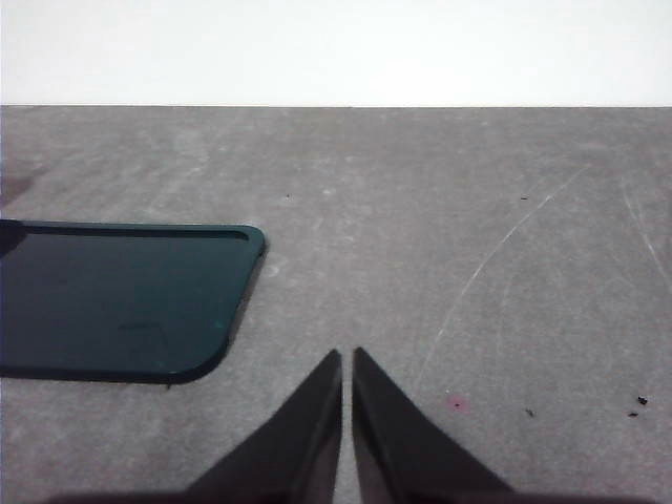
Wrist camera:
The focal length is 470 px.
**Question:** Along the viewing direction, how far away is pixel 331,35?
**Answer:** Maybe 63.7 centimeters.

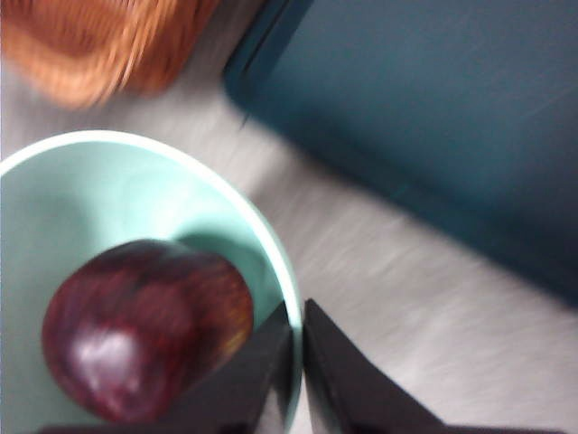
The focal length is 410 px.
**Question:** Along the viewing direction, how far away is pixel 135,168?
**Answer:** Maybe 13.7 centimeters.

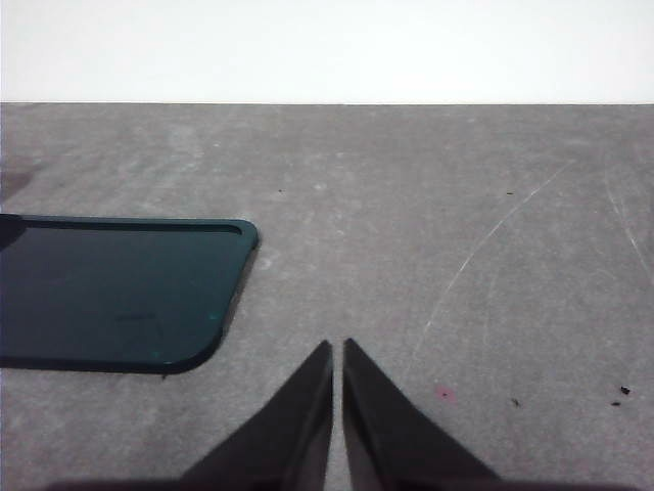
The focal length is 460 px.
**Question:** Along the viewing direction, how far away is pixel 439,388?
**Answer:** Maybe 25.6 centimeters.

